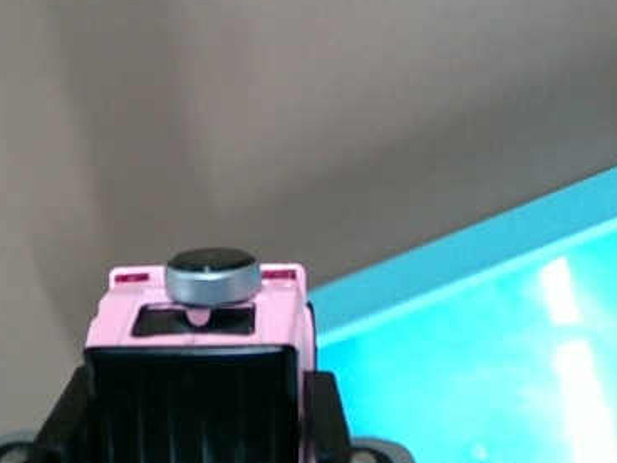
Q: Distance from camera: which is greater, the jeep at [198, 319] or the spot at [139, 247]?
A: The spot at [139, 247].
Q: i need the depth for the spot at [569, 416]
No need to be exact. Don't use digits.
A: Thirty-five centimetres.
Q: Give the depth of the spot at [530, 359] relative to the camera. No need to be exact. Don't use digits.
A: Thirty-five centimetres.
Q: So how far is the spot at [139, 247] from the jeep at [198, 319]? No need to be exact. Don't use digits.
A: Twenty-two centimetres.
Q: How far back from the lens is the spot at [311, 124]? No need to be exact. Don't use digits.
A: Thirty-three centimetres.
Q: Which one is closer to the lens, the spot at [155, 19] or the spot at [207, 292], in this image?
A: The spot at [207, 292].
